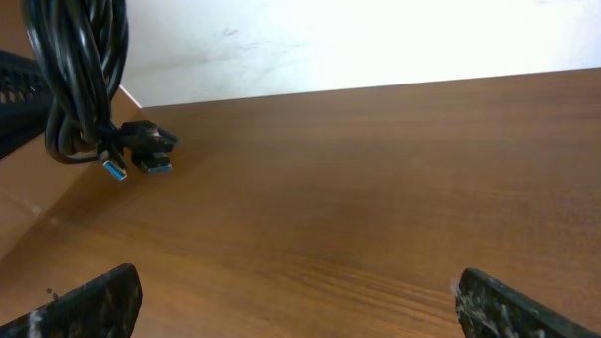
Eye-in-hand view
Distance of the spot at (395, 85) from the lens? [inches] 24.9
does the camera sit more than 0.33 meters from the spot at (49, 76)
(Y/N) N
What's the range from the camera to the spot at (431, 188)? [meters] 0.454
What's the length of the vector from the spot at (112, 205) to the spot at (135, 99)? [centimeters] 44.3
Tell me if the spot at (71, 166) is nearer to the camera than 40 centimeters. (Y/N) N
